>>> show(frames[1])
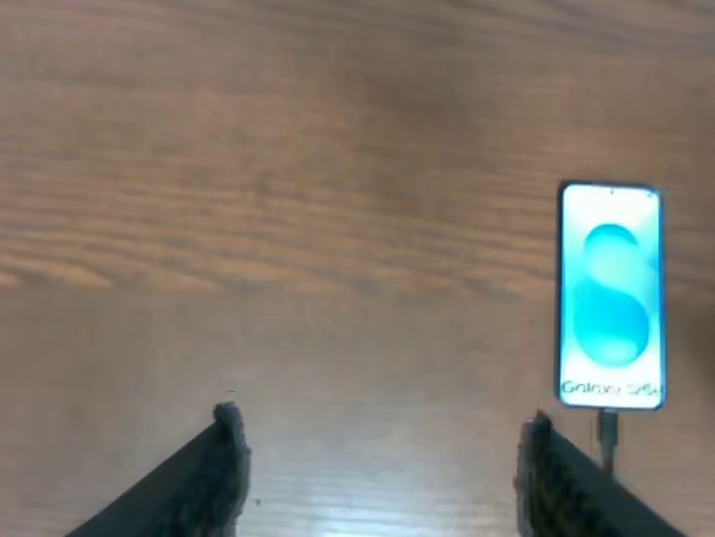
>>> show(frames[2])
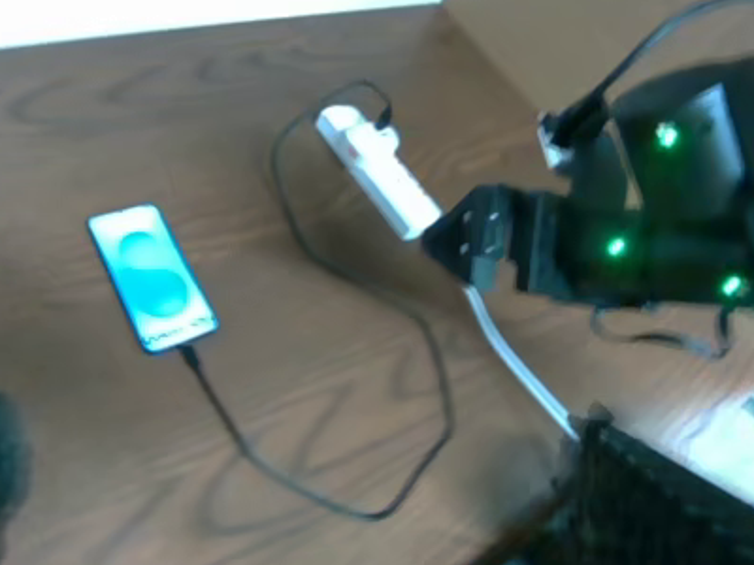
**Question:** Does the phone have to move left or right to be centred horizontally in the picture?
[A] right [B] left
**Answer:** [A]

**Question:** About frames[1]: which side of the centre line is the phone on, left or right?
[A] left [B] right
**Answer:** [B]

